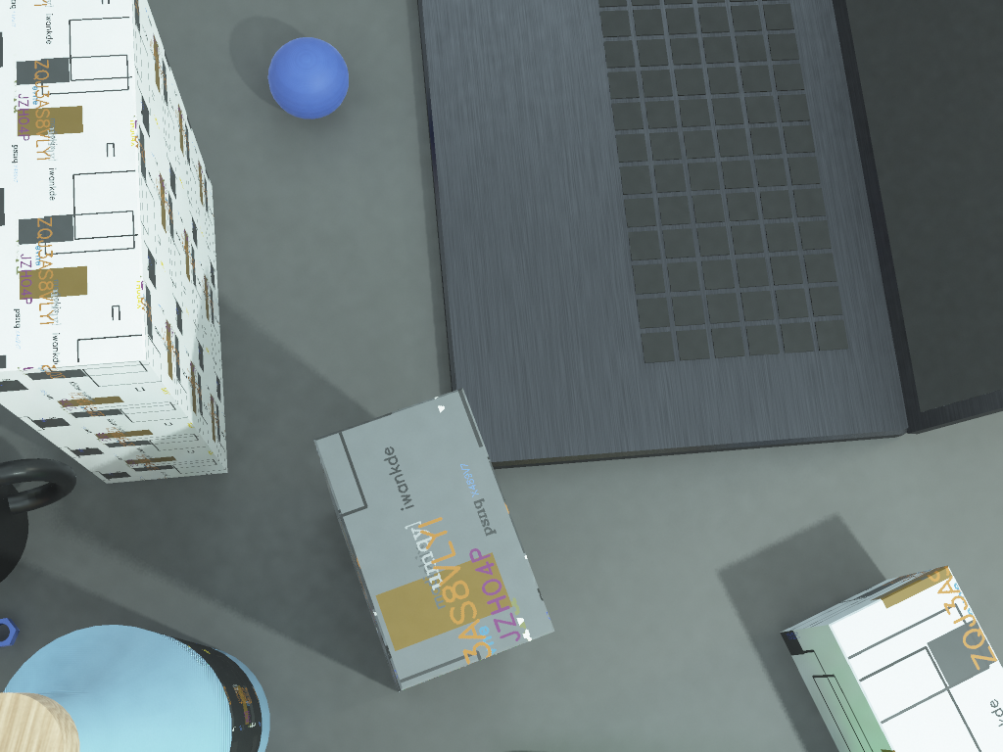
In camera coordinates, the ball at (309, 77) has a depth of sixty-four centimetres.
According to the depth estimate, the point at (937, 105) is sixty-five centimetres from the camera.
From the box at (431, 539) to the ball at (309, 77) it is thirty centimetres.
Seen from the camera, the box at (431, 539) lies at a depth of forty-five centimetres.
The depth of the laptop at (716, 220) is sixty-seven centimetres.
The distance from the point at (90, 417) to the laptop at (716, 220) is thirty-five centimetres.
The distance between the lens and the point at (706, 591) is sixty-three centimetres.
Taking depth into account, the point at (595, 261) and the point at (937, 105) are twenty centimetres apart.
